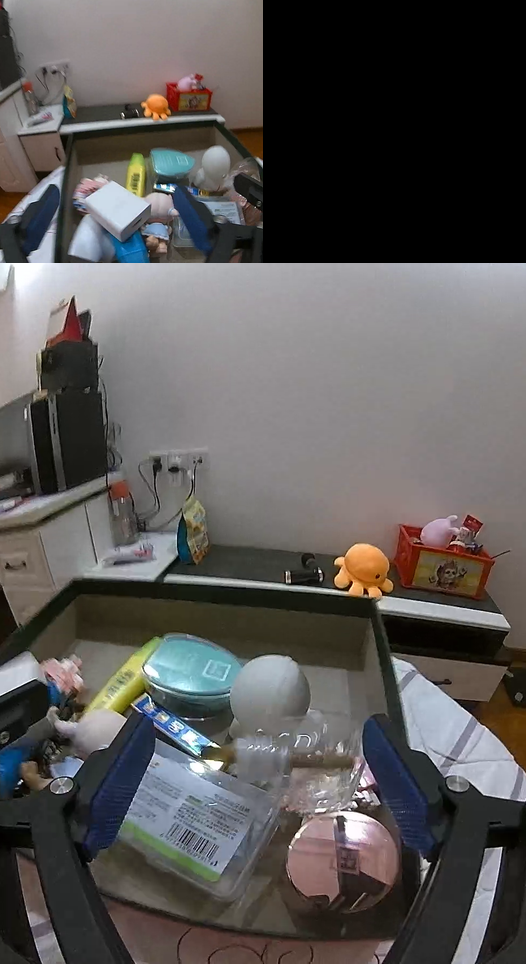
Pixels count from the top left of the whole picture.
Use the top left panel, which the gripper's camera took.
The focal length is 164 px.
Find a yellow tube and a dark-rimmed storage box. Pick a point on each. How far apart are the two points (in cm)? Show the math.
Yellow tube: pixel (135, 174), depth: about 22.8 cm
Dark-rimmed storage box: pixel (68, 168), depth: about 21.9 cm
Offset in the image plane: about 9.4 cm
Depth offset = 22.8 - 21.9 = 0.9 cm
Straight-line distance = sqrt(offset in the image plane^2 + depth offset^2) = sqrt(9.4^2 + 0.9^2) = 9.4 cm
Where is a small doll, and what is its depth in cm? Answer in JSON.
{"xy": [159, 210], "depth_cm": 15.7}
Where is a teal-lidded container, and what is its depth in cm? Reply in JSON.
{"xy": [170, 163], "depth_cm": 21.9}
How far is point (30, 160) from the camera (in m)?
1.07
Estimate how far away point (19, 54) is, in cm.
97.1
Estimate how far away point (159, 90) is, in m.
1.23
